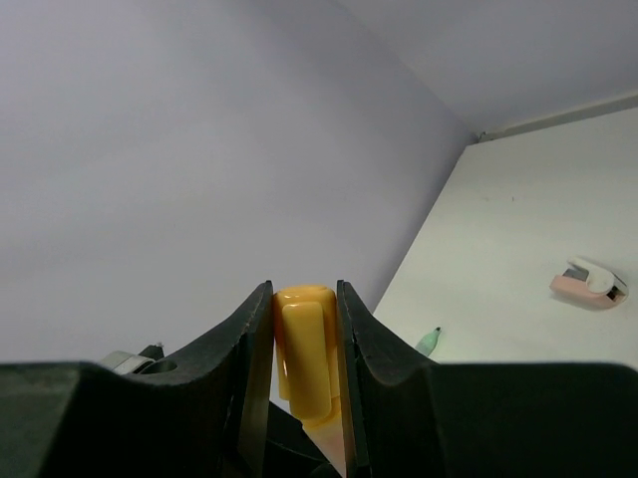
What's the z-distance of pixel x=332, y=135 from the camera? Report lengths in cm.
68.6 cm
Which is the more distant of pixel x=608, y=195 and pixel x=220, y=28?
Pixel x=220, y=28
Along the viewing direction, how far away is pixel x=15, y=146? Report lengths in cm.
51.6 cm
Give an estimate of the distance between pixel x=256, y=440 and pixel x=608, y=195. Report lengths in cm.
50.9 cm
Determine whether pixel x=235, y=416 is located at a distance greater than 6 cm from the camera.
Yep
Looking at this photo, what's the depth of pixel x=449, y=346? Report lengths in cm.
52.0 cm
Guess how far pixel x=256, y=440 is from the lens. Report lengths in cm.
9.8 cm
